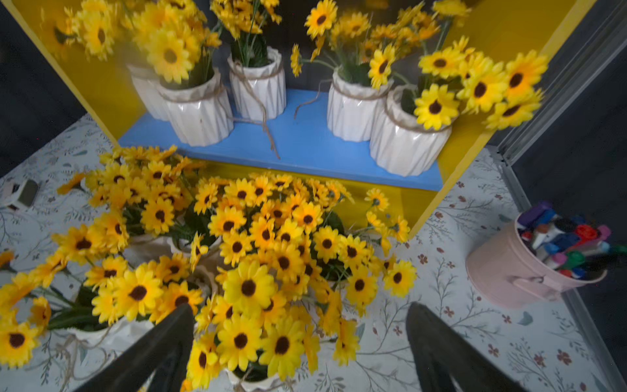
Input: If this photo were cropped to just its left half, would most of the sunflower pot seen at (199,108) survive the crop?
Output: Yes
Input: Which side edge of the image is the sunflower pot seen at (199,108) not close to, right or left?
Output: Right
